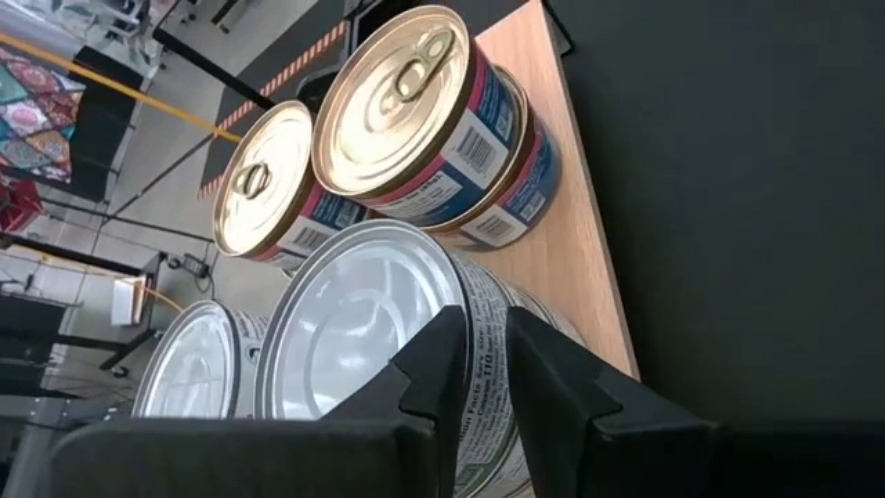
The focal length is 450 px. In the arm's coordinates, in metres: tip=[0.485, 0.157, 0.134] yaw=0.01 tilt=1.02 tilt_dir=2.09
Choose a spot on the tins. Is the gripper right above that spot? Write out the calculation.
Tins: at (415, 119)
Spot straight below the gripper: (652, 405)
Error right in the image: about -0.025 m
Error up in the image: about 0.084 m
Image right, in the arm's axes = (cos(yaw), sin(yaw)) = (cos(0.01), sin(0.01)) = (1.000, 0.010)
Image up, in the arm's axes = (-sin(yaw), cos(yaw)) = (-0.010, 1.000)
Move = error right * image right + error up * image up = -0.025 * (1.000, 0.010) + 0.084 * (-0.010, 1.000) = (-0.026, 0.084) m
Target = tip + move = (0.485, 0.157) + (-0.026, 0.084) = (0.459, 0.241) m
Distance to move = sqrt((-0.026)^2 + 0.084^2) = 0.088 m
Lined up (within 0.02 m)? 0.088 >= 0.02, so no
